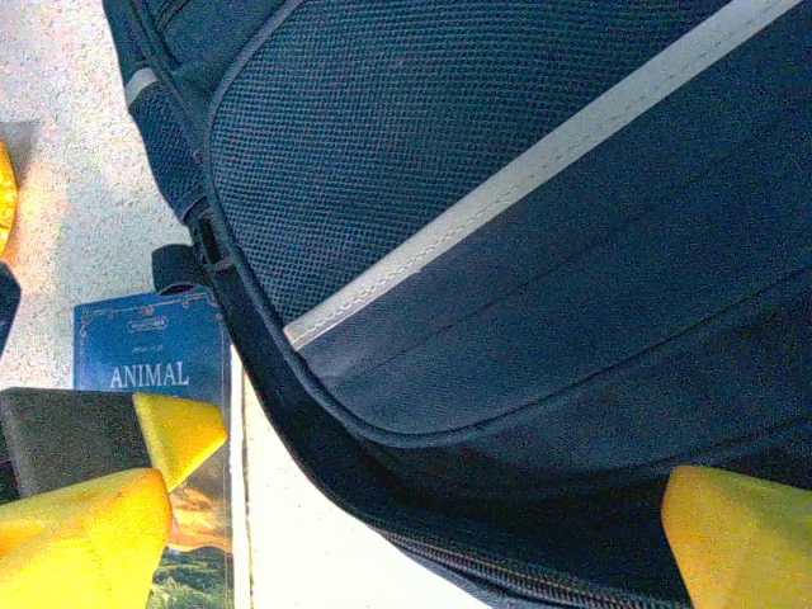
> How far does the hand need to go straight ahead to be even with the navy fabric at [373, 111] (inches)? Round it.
In the gripper's forward direction, the gap from the tips to the navy fabric at [373, 111] measures 4 in.
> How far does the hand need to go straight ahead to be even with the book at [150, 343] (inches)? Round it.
In the gripper's forward direction, the gap from the tips to the book at [150, 343] measures 8 in.
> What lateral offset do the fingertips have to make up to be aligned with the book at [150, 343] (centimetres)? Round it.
Taken left-right from the claw, the book at [150, 343] is located 16 cm to the left.
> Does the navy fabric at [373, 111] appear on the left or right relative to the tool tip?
With respect to the fingers, the navy fabric at [373, 111] is located on the left.
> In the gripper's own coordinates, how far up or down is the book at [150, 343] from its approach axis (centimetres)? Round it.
The up/down move of the end effector in its own frame that lines it up with the book at [150, 343] is 8 cm down.
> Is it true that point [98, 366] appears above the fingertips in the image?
Yes.
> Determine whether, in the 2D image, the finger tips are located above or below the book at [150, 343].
In the 2D image, the finger tips are below the book at [150, 343].
